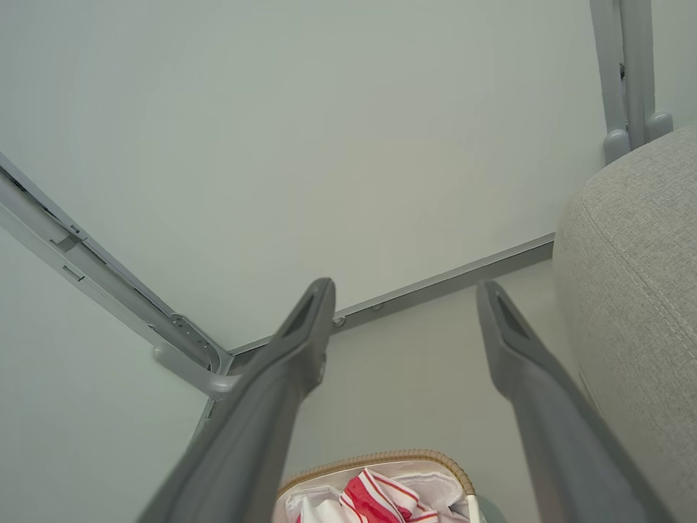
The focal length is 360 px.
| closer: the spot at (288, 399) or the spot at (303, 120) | spot at (288, 399) |
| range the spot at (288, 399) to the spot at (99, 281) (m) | 0.802 |
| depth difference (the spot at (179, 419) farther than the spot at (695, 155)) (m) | 0.487 |
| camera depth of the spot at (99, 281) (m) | 0.734 |
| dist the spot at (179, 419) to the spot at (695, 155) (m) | 0.879 |
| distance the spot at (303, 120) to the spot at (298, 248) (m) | 0.248 |
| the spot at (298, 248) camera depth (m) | 0.723 |
